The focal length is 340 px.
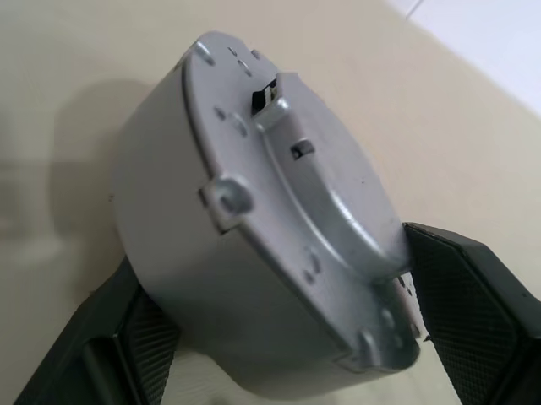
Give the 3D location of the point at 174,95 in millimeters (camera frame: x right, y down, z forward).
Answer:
(-19, -21, 65)

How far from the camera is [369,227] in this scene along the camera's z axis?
0.074 metres

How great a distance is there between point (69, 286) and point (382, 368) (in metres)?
0.076

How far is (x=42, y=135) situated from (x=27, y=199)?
2.2 centimetres

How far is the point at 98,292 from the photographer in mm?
67

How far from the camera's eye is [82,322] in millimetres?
61

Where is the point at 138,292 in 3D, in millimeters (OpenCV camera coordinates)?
(-26, 18, 66)

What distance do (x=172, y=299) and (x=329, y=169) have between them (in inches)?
1.64

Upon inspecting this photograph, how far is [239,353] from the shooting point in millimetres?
68

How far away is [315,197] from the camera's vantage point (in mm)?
67

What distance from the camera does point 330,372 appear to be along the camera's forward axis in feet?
0.213

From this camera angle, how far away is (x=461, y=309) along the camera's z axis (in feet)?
0.228

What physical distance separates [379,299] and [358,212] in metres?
0.021

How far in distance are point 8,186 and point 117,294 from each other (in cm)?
5.0

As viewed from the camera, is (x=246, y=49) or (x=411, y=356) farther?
(x=246, y=49)

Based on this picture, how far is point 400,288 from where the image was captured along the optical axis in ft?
0.298

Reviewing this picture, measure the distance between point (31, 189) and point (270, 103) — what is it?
0.070 m

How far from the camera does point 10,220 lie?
0.277 feet

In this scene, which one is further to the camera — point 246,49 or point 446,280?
point 246,49

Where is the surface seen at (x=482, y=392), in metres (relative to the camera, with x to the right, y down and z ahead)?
(0.042, 0.038, 0.065)
